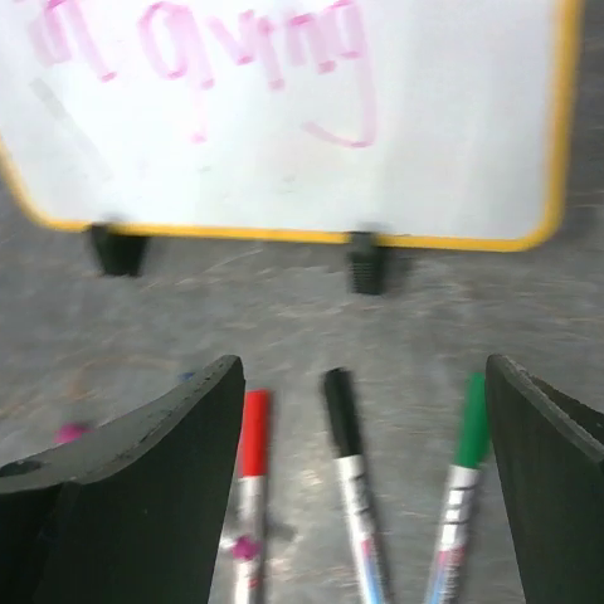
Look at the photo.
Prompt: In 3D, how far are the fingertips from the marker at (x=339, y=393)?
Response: 11.7 cm

